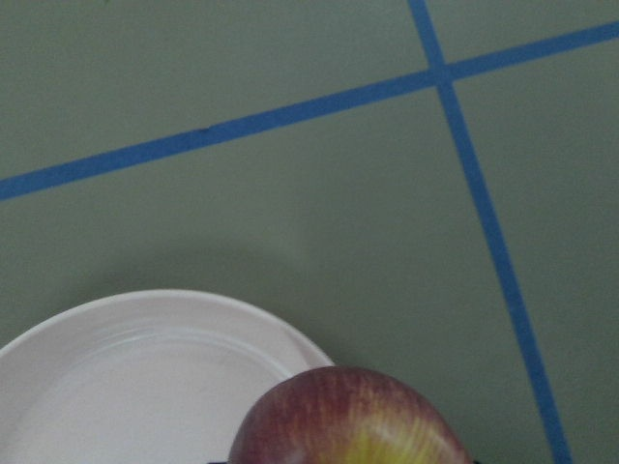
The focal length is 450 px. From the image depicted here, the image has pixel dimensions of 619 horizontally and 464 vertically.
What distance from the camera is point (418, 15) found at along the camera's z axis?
10.10 inches

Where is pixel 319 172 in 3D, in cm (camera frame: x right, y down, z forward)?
(0.5, -3.3, 23.8)

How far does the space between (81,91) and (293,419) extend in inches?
7.58

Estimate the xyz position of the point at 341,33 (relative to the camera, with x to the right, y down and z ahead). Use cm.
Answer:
(1.8, -11.2, 24.9)

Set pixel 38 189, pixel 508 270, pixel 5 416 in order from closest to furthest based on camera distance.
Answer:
pixel 5 416 → pixel 38 189 → pixel 508 270

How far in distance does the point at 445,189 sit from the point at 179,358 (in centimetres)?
16.2

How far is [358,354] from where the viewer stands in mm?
229

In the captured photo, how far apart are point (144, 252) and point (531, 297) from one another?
0.673ft

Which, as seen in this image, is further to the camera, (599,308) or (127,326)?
(599,308)

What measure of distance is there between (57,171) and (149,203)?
4.7 cm

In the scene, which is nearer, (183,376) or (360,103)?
(183,376)

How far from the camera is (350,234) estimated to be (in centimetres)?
23.6

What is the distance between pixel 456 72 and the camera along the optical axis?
0.835 feet

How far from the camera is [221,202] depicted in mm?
230

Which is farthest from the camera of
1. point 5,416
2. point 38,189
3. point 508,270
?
point 508,270

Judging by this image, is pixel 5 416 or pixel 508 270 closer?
pixel 5 416

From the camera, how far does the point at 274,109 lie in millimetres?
239

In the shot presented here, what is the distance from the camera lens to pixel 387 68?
0.821 ft

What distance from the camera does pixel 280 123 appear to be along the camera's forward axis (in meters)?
0.239

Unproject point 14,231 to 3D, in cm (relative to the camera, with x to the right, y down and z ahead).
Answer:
(-14.3, -0.1, 21.6)

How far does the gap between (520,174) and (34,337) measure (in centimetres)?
25.5

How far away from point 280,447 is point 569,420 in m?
0.183

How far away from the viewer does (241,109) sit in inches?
9.34
